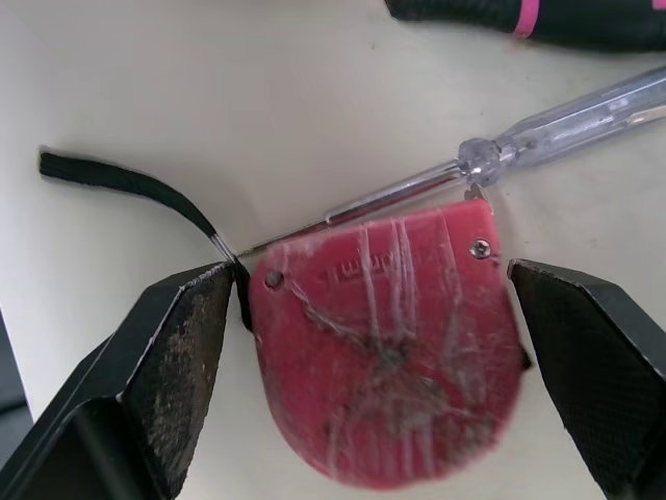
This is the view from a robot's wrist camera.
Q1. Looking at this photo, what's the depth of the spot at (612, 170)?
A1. That's 104 millimeters.

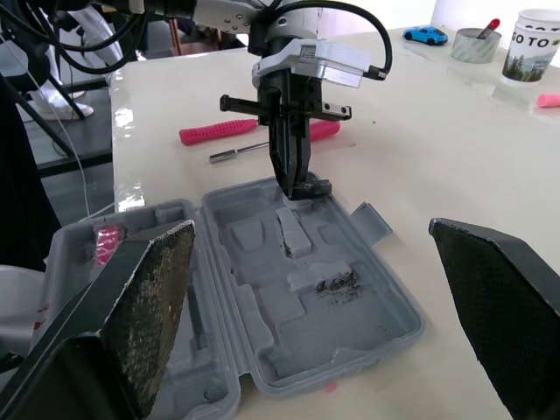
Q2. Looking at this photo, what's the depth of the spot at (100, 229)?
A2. That's 308 millimeters.

